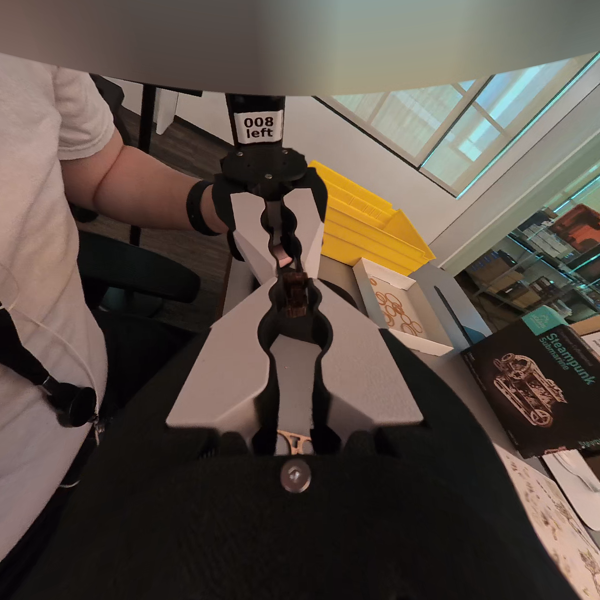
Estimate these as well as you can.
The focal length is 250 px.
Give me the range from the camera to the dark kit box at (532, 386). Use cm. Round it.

43 cm.

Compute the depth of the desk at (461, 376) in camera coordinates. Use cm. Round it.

49 cm.

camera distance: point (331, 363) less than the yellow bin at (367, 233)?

Yes.

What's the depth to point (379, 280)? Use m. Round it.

0.57 m.

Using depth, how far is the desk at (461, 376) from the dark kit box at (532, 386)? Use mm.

103 mm.

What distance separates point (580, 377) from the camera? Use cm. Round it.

38 cm.

